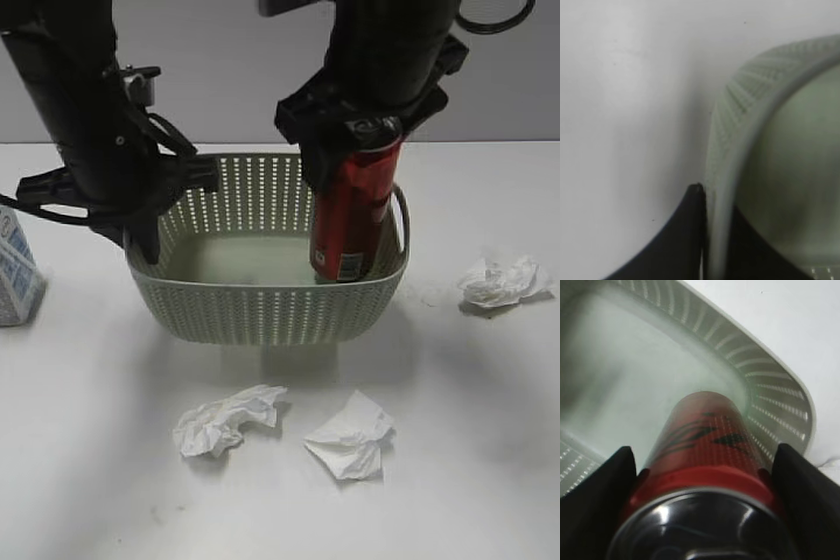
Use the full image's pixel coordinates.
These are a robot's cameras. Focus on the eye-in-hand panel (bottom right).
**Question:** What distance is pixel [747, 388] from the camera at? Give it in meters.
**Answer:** 0.278 meters

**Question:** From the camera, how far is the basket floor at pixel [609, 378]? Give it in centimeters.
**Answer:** 27.6 centimeters

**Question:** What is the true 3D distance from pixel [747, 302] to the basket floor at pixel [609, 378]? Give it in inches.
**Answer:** 5.9 inches

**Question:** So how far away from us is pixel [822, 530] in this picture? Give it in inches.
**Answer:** 3.1 inches

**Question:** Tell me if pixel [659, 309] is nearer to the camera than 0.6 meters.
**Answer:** Yes

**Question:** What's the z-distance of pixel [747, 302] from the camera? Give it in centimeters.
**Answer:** 26.9 centimeters

